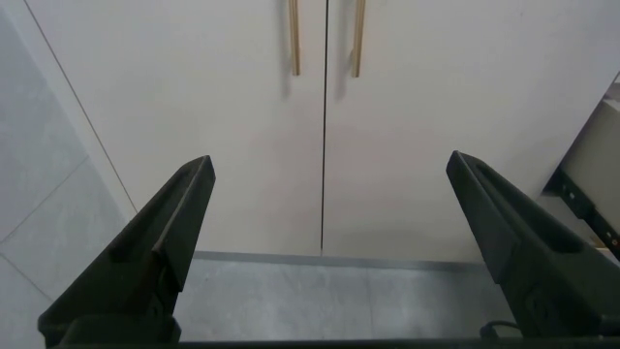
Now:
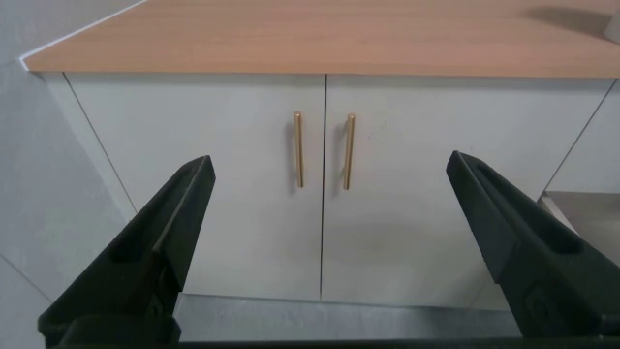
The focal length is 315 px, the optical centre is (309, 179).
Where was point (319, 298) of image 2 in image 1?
[319, 253]
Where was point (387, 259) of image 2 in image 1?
[403, 195]
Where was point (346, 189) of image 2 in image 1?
[355, 77]
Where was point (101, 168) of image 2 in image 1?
[45, 58]
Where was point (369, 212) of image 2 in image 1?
[383, 123]
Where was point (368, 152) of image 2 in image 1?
[384, 23]
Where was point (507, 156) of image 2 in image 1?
[565, 28]
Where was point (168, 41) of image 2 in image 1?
out of view
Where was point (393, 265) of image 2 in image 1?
[410, 204]
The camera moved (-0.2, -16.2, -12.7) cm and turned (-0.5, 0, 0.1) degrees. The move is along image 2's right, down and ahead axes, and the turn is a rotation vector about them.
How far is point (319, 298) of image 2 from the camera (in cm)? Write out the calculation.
Match in image 1: (319, 253)
Lens distortion: small
Without the rotation = (319, 253) rotated by (0.5, 0, -0.1) degrees = (319, 250)
Parallax in y = 250 - 298 = -48 px
Pixels from centre = 250 - 179 = 71 px
Depth = (focal length · move down - pixels from centre · move ahead) / parallax = (315 · (-16.2) - 71 · (-12.7)) / (-48) = (-5103 - (-901.7)) / (-48) = -4201.3 / (-48) = 87.5 cm
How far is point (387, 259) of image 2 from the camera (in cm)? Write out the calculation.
Match in image 1: (403, 195)
Lens distortion: small
Without the rotation = (403, 195) rotated by (0.5, 0, -0.1) degrees = (403, 192)
Parallax in y = 192 - 259 = -67 px
Pixels from centre = 192 - 179 = 13 px
Depth = (focal length · move down - pixels from centre · move ahead) / parallax = (315 · (-16.2) - 13 · (-12.7)) / (-67) = (-5103 - (-165.1)) / (-67) = -4937.9 / (-67) = 73.7 cm
